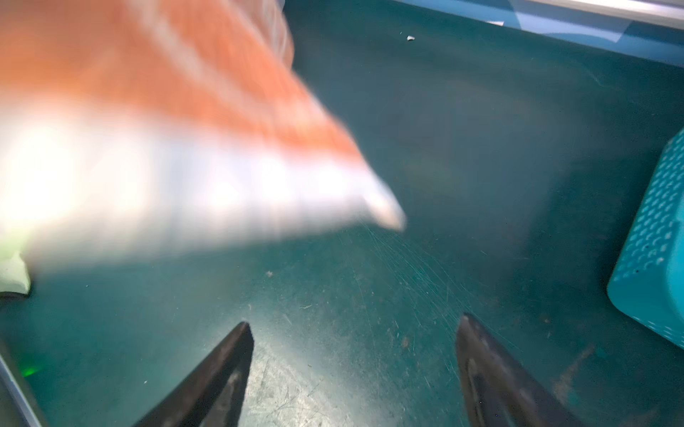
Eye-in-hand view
<question>Let me know the depth of the surface at x=513, y=391.
[a] 14 centimeters
[b] 3 centimeters
[c] 6 centimeters</question>
<answer>c</answer>
<question>What is the depth value of the surface at x=624, y=80?
[a] 30 centimeters
[b] 9 centimeters
[c] 20 centimeters
[d] 14 centimeters</question>
<answer>a</answer>
<question>So which is further, the surface at x=411, y=34 or the surface at x=156, y=372?
[a] the surface at x=411, y=34
[b] the surface at x=156, y=372</question>
<answer>a</answer>
<question>What's the depth of the surface at x=228, y=396 in this frame?
[a] 14 centimeters
[b] 8 centimeters
[c] 25 centimeters</question>
<answer>b</answer>
<question>What distance separates the surface at x=620, y=377 from the camera?
[a] 83 centimeters
[b] 21 centimeters
[c] 42 centimeters</question>
<answer>b</answer>
<question>Based on this photo, what's the distance between the surface at x=544, y=275 and the surface at x=624, y=80?
[a] 26 centimeters
[b] 7 centimeters
[c] 13 centimeters</question>
<answer>a</answer>
